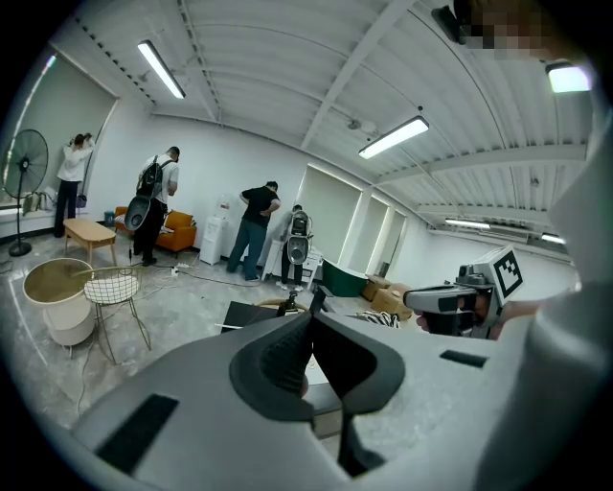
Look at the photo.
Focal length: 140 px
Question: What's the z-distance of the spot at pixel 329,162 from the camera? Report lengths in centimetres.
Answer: Close to 300.0 cm.

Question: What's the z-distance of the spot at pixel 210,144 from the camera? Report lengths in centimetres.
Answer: Close to 222.9 cm.

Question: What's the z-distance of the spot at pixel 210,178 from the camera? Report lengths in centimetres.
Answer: Close to 236.9 cm.

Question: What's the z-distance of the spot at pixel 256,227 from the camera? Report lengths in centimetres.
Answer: Close to 214.5 cm.

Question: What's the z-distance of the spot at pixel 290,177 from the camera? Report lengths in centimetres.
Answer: Close to 283.0 cm.

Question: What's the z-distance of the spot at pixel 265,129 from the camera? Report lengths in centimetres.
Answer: Close to 231.6 cm.

